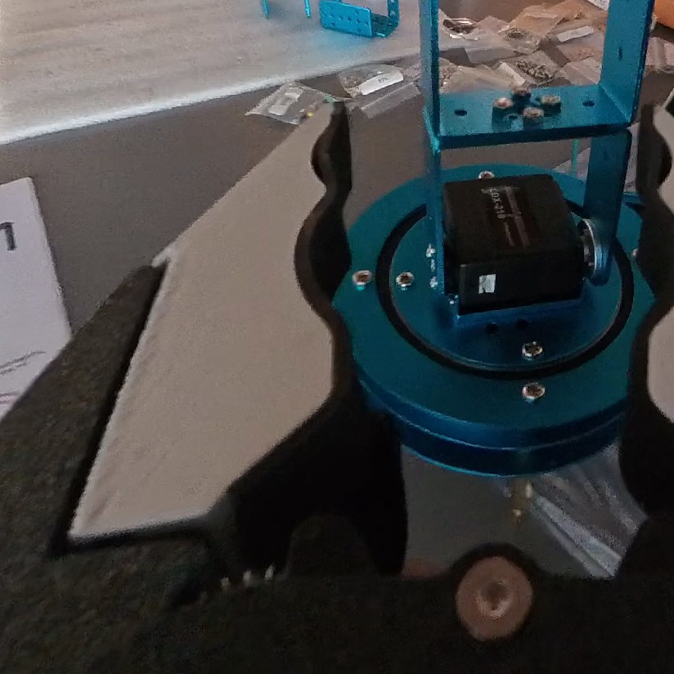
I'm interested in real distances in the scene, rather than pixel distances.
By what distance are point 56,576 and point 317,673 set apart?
0.03 meters

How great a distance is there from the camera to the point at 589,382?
18.4 centimetres

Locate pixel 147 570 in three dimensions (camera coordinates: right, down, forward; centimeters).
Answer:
(-1.5, 1.8, 6.9)

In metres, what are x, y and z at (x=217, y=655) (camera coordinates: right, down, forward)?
(-0.007, 0.022, 0.059)

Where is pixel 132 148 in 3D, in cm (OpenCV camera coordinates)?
(-11.8, -11.7, 41.9)

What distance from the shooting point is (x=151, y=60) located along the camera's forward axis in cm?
47.3

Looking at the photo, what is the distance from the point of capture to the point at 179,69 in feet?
1.52

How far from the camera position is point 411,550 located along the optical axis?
0.835ft

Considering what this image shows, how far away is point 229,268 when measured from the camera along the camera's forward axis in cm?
9.6

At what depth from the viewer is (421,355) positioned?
0.650ft

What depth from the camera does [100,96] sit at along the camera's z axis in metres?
0.45

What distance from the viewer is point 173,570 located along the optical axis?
0.225ft

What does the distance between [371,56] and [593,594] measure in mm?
460

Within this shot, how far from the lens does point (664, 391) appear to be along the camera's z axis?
7.0cm
